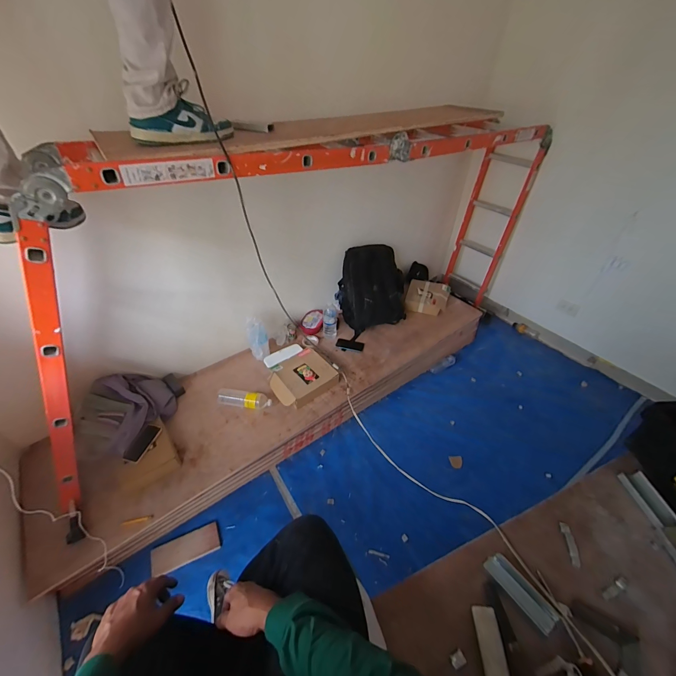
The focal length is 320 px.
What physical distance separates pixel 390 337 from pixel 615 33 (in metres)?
1.530

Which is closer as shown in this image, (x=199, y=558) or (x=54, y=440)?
(x=54, y=440)

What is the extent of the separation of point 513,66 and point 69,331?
2.294m

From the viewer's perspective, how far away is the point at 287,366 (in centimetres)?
160.6

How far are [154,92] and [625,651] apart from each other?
58.05 inches

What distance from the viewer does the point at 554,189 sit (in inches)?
69.83

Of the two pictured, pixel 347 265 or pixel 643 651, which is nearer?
pixel 643 651

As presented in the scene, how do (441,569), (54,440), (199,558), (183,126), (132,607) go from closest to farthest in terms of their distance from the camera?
(132,607)
(441,569)
(183,126)
(54,440)
(199,558)

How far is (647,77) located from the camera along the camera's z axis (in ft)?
4.394

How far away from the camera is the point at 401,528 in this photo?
4.273 feet

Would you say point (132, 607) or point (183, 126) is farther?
point (183, 126)

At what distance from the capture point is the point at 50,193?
0.686m

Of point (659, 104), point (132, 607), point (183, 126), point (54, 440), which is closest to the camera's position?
point (132, 607)

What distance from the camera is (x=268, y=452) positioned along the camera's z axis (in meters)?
1.369

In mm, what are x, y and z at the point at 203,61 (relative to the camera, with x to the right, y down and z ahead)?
(-448, -918, 1077)

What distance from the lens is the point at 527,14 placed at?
1472mm

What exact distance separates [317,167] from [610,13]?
135.3 cm

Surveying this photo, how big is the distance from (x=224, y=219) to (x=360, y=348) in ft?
3.124

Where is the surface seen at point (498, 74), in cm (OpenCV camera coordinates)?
(78.4, -129.4, 163.2)

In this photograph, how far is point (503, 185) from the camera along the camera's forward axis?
6.347ft

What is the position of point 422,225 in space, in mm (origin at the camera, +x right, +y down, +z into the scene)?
(582, -776, 2268)

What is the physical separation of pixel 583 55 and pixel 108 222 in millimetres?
2021

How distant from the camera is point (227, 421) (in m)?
1.445
